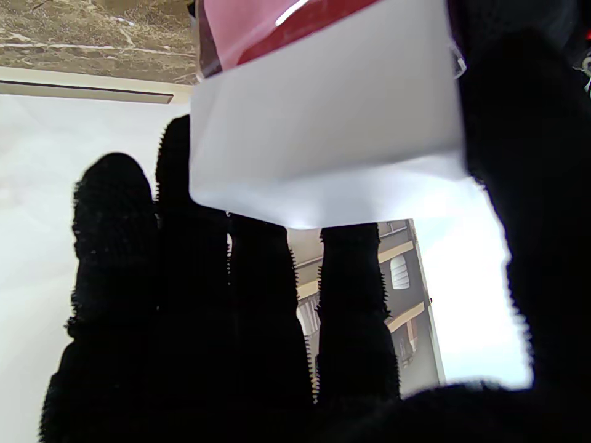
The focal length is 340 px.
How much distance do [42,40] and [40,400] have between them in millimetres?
474

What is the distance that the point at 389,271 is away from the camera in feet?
3.34

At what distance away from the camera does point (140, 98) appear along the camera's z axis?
586 millimetres

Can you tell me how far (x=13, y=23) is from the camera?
0.32 meters

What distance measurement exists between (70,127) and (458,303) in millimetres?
1161

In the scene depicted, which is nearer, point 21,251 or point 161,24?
point 161,24

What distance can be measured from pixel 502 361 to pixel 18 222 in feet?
4.25

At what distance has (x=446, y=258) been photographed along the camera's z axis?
1.15m

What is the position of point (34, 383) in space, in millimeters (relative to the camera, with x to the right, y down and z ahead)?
(-368, 230, 450)

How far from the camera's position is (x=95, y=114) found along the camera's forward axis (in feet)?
1.78

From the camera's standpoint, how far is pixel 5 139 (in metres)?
0.46

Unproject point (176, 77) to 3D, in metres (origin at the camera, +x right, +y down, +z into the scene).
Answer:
(-0.187, -0.227, 0.515)

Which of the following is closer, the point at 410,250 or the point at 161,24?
the point at 161,24

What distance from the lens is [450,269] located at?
3.746ft

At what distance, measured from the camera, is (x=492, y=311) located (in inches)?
43.21

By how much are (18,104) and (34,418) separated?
1.488ft

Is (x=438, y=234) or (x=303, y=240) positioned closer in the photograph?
(x=303, y=240)
